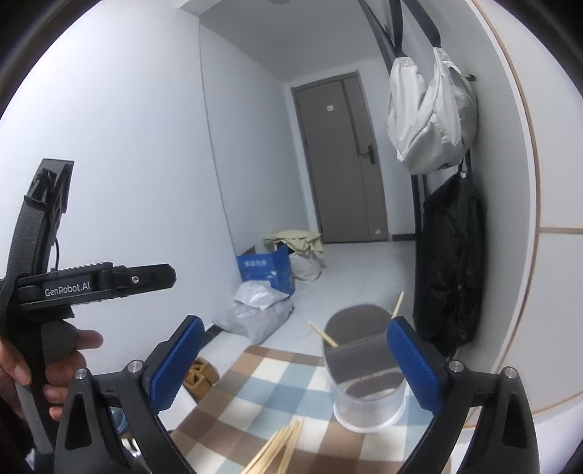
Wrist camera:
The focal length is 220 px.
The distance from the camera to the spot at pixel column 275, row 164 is 204 centimeters.
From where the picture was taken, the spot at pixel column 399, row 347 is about 9 centimeters away.
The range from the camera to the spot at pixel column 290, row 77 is 218 centimeters.
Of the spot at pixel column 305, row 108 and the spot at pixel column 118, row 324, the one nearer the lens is the spot at pixel column 118, row 324.
